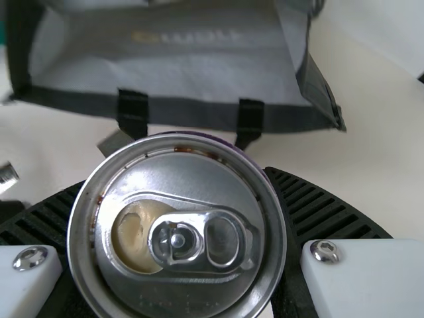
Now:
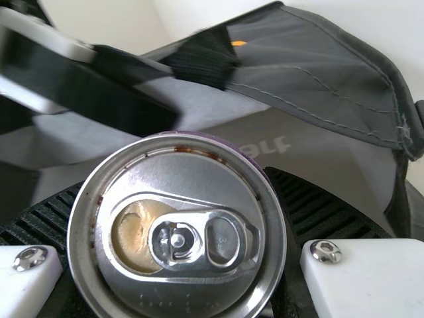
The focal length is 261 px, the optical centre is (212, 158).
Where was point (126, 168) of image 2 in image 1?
moved
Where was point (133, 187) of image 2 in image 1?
moved
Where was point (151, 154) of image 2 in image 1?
moved
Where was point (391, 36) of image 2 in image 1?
out of view
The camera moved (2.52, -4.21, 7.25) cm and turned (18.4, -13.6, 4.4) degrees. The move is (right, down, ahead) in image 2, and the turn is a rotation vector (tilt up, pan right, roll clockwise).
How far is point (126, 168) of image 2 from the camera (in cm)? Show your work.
In image 1: it moved, so can't triangulate
Depth ≈ 7.8 cm
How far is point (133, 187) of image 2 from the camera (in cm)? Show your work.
In image 1: it moved, so can't triangulate
Depth ≈ 7.6 cm
